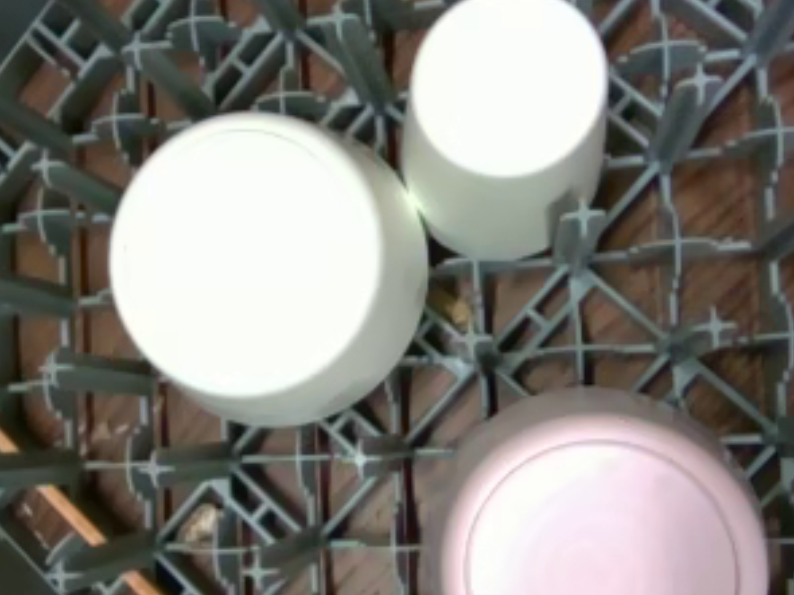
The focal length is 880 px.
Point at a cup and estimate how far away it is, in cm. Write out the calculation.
Pixel: (270, 254)
Edge pixels: (118, 207), (413, 333)
Span in the image = √((413 − 118)² + (333 − 207)²) = 321 px
Physical span ≈ 11.4 cm
Depth = focal length × physical span / span in the image = 880 × 11.4 / 321 = 31.3 cm
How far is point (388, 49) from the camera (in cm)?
37.6
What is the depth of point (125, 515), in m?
0.401
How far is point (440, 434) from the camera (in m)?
0.368
